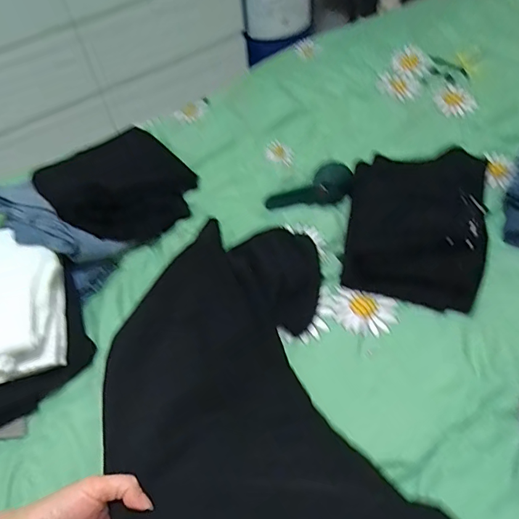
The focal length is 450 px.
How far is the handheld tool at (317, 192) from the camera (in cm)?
80.9
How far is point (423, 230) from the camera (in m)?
0.641
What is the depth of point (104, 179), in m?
0.755
